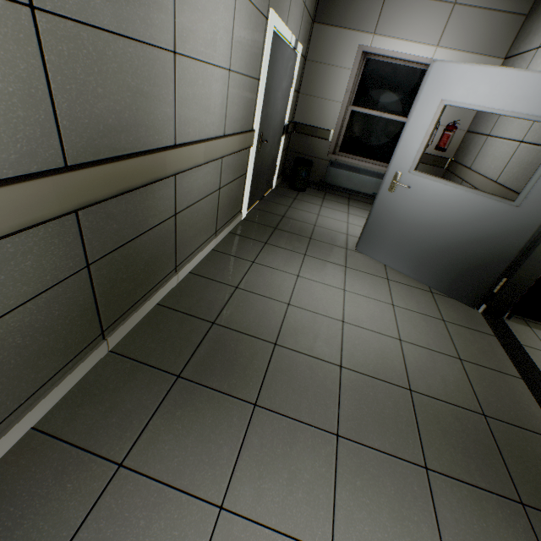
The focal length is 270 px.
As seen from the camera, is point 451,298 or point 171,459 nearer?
point 171,459

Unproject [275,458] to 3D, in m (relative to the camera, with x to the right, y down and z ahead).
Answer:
(0.03, 0.97, 1.39)

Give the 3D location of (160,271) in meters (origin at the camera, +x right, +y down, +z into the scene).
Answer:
(-0.85, 0.01, 2.08)

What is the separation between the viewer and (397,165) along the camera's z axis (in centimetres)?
294

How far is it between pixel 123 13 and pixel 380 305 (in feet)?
8.94

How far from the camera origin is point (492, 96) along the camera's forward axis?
2312 millimetres

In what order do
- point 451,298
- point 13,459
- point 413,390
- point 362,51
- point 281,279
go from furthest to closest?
point 362,51 → point 451,298 → point 281,279 → point 413,390 → point 13,459

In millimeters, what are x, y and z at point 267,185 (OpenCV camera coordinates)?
(-52, -1481, 4715)

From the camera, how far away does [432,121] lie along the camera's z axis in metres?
2.62

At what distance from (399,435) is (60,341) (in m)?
1.94

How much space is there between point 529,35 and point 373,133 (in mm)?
2211

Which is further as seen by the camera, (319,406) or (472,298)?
(472,298)

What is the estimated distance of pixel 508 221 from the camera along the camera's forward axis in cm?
250

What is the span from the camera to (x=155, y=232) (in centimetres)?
187

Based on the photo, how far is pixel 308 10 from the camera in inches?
157

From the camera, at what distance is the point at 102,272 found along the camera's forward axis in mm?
1487

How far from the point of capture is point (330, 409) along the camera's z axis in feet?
5.49

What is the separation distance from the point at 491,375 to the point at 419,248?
142 cm

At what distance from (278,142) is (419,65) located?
2.68 metres

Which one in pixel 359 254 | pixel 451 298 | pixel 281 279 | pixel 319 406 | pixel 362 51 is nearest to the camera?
pixel 319 406

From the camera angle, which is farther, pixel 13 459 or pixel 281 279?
pixel 281 279

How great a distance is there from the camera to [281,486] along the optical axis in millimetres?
1299

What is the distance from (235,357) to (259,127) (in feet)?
9.18
